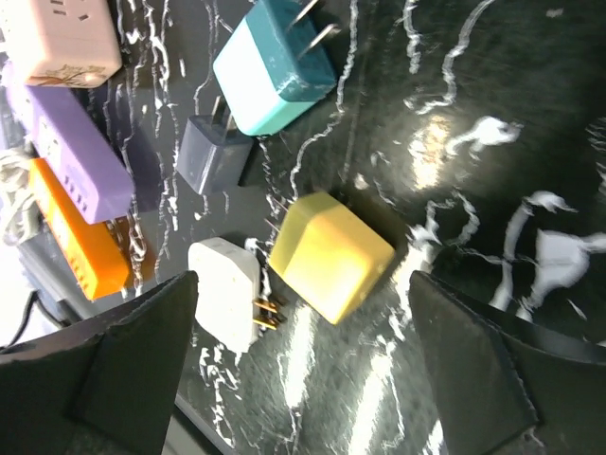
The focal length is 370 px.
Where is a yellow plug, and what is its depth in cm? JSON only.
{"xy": [327, 255], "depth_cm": 15.4}
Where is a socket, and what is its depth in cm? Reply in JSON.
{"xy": [66, 137], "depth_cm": 29.7}
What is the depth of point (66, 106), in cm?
31.6
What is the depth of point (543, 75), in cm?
11.3
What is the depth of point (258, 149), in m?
0.202
